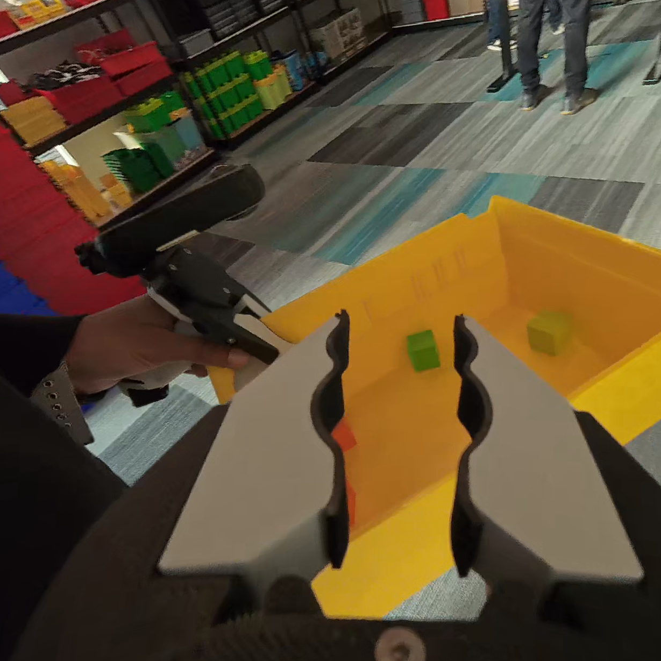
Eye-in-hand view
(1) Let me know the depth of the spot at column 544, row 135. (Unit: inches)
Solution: Roughly 94.8 inches.
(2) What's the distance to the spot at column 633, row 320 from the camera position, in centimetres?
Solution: 26.6 centimetres from the camera.
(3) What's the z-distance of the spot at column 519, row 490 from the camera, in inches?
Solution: That's 2.7 inches.
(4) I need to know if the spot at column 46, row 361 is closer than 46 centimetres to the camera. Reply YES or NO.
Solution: YES.
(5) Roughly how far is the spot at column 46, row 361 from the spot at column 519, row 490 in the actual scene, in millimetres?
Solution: About 360 millimetres.
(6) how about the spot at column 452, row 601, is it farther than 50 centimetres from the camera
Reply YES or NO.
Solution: YES.
